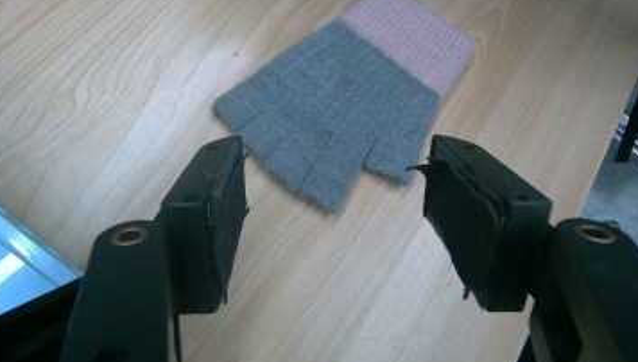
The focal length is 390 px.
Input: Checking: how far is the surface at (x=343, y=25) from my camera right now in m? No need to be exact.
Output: 0.26 m.
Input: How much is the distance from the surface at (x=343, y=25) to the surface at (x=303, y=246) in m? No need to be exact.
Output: 0.15 m.
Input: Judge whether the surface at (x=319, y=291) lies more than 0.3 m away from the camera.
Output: No.
